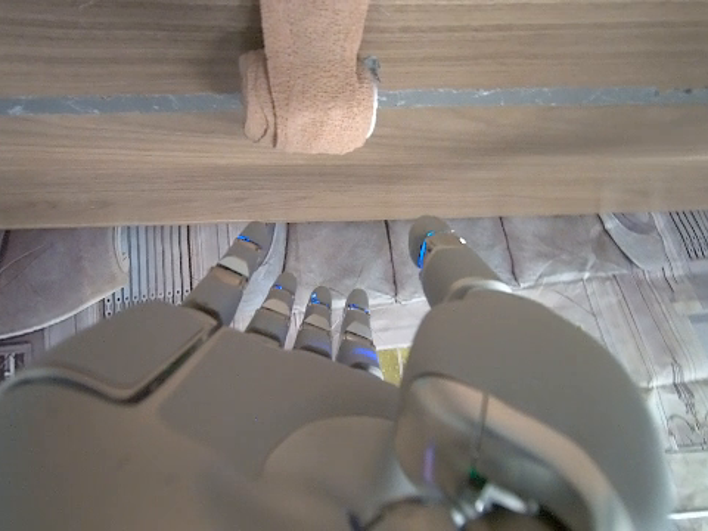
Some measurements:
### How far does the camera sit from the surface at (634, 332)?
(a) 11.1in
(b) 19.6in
b

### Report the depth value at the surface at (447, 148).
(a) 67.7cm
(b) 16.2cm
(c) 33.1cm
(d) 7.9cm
c

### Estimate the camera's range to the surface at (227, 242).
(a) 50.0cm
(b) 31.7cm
a

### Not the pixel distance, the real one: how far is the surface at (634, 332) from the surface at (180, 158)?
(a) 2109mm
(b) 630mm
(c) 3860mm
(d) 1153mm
b

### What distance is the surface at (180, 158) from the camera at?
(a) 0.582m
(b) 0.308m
b

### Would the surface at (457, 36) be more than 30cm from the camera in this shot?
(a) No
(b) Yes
a

